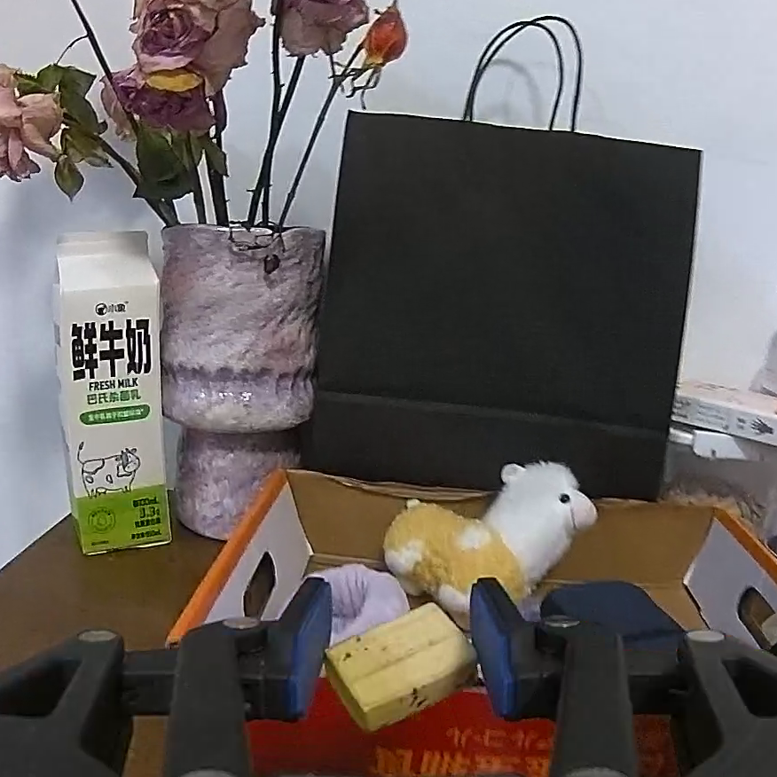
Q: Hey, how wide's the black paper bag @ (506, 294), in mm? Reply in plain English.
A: My estimate is 250 mm.
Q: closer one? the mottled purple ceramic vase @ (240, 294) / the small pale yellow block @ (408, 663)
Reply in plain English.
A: Pretty sure it's the small pale yellow block.
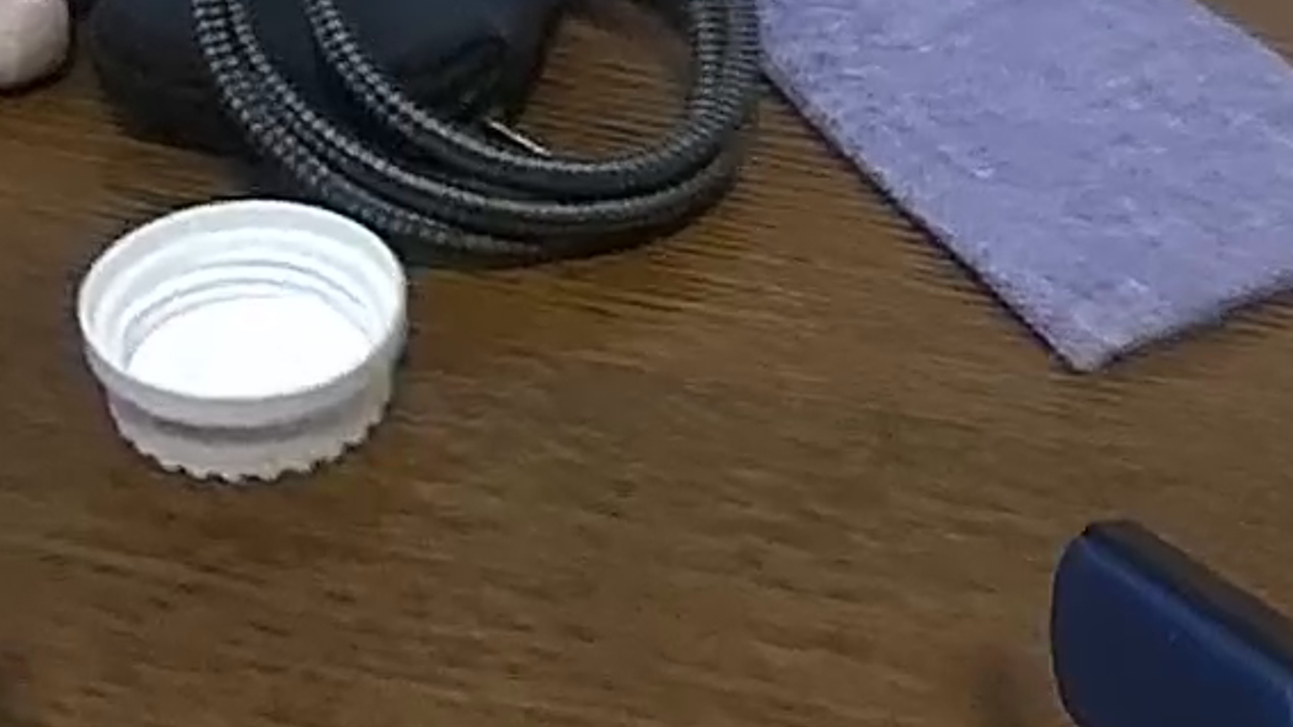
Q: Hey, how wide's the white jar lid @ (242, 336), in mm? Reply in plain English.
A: My estimate is 40 mm.
